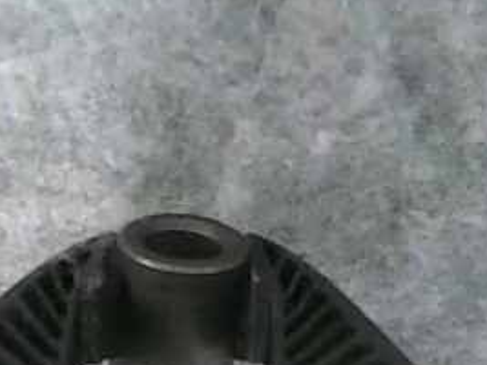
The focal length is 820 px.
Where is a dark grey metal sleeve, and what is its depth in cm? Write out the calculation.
Pixel: (179, 269)
Edges: (118, 345), (233, 355)
Apparent size = sqrt((233 - 118)**2 + (355 - 345)**2) = 115 px
Real size ~ 1.6 cm
Distance = focal length * real size / apparent size = 820 * 1.6 / 115 = 11.4 cm
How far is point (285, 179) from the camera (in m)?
0.134
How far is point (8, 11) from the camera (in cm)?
12.9
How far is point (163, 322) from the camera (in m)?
0.112
